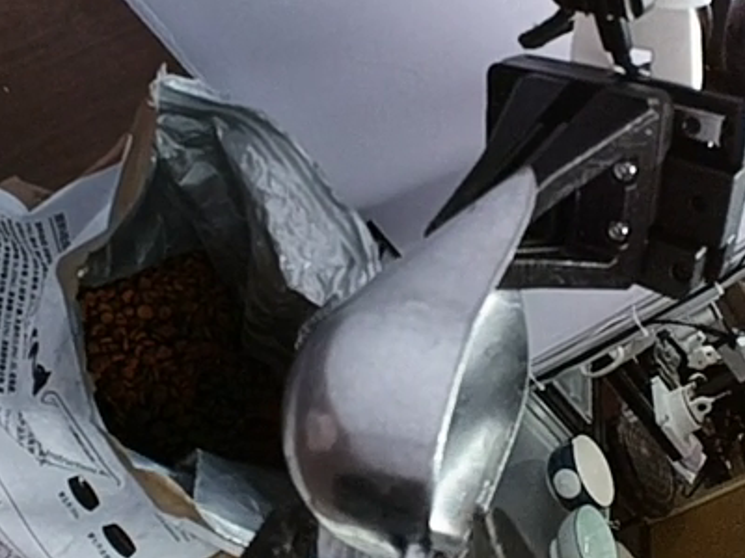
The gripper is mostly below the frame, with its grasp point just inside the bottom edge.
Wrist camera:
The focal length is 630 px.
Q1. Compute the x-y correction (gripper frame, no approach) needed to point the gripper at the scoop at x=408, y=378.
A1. Right 0.002 metres / up 0.029 metres

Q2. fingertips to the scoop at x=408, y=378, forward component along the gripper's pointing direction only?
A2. 0.007 metres

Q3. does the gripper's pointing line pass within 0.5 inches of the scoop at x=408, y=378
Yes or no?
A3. No

